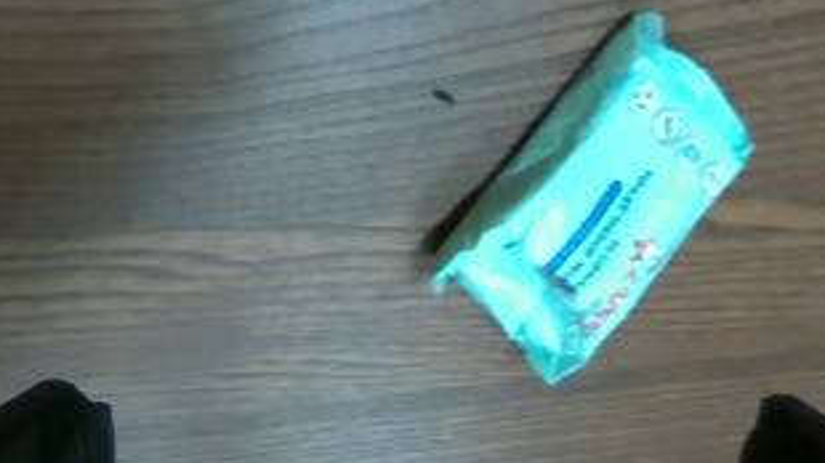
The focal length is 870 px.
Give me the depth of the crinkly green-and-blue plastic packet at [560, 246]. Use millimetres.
It's 309 mm away.
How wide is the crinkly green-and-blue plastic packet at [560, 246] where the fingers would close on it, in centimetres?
About 6.9 cm across.
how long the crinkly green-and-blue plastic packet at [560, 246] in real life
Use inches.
It comes to about 4.7 in.
